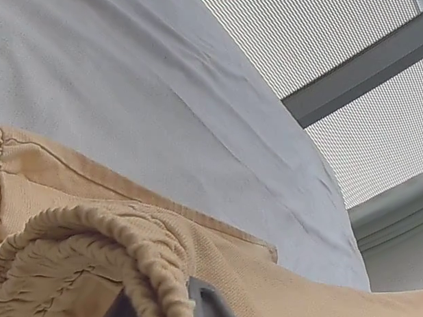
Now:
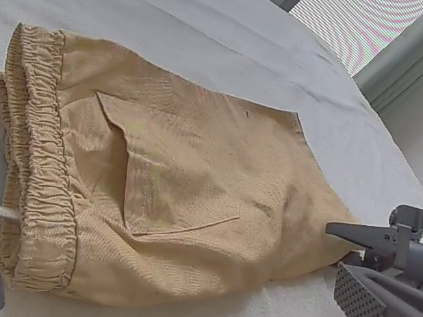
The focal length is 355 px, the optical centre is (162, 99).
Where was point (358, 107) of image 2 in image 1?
[344, 246]
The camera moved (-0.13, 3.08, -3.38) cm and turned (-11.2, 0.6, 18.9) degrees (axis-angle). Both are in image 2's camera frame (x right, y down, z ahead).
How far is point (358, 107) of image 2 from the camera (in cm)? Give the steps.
Same point in image 1: (344, 246)
Lens distortion: too large to triangulate
Depth by eye ≈ 109.4 cm
